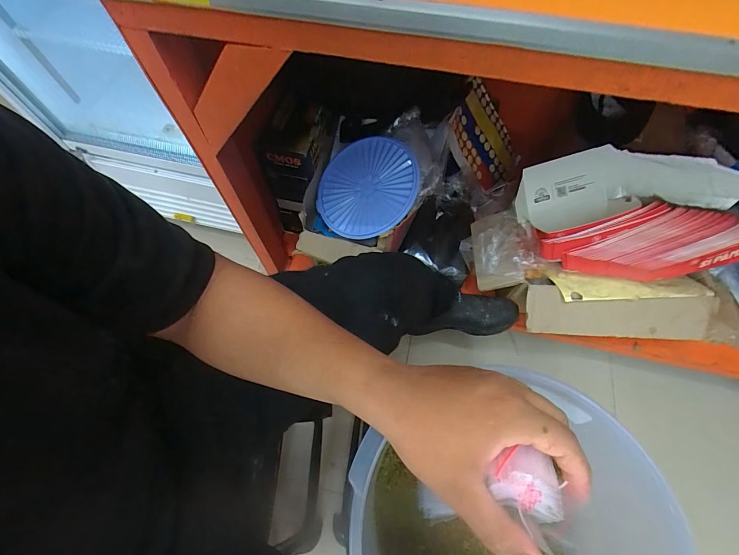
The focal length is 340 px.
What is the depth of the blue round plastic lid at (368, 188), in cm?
78.0
